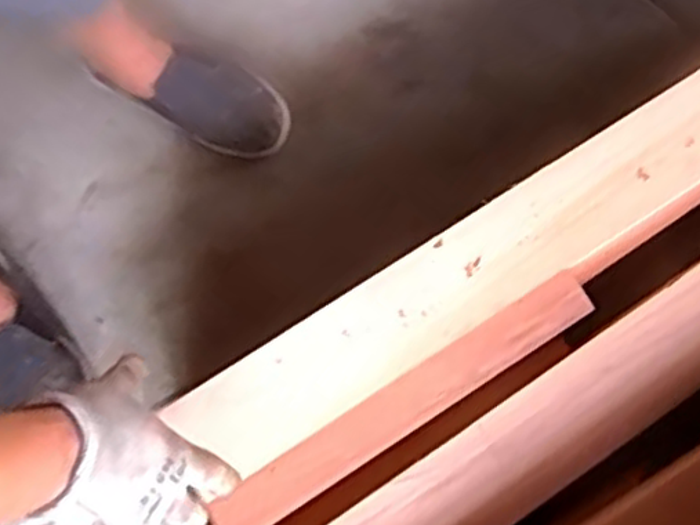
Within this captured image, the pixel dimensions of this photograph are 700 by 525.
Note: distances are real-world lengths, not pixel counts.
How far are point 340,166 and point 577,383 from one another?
17.58 inches

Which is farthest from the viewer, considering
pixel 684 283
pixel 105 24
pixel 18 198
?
pixel 18 198

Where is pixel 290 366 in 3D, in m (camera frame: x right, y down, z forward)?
(-0.048, 0.091, 0.755)

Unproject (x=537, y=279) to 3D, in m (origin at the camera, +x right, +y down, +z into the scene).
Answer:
(0.174, 0.016, 0.743)

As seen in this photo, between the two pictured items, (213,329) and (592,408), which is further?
(213,329)

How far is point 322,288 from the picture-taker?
3.286 feet

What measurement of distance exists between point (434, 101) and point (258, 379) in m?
0.456

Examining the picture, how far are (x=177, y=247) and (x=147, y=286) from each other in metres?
0.057

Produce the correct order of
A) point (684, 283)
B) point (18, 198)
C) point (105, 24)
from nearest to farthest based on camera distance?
point (684, 283), point (105, 24), point (18, 198)

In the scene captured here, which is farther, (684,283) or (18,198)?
(18,198)

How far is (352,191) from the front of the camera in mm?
1019

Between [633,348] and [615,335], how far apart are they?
2.6cm

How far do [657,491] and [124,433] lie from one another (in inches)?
17.34

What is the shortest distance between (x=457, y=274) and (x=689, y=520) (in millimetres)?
292

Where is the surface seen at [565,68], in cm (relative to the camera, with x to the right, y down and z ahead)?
(27.0, -24.3, 98.9)

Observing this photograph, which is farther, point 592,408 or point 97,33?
point 97,33

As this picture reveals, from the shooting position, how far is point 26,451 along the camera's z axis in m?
0.488

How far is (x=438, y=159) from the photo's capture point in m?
1.010

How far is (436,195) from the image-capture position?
995 mm

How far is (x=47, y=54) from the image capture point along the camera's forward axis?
106.9cm

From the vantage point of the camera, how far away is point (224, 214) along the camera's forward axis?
1047 mm

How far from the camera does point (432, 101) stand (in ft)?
3.396

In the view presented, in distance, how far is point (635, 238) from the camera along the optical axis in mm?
742
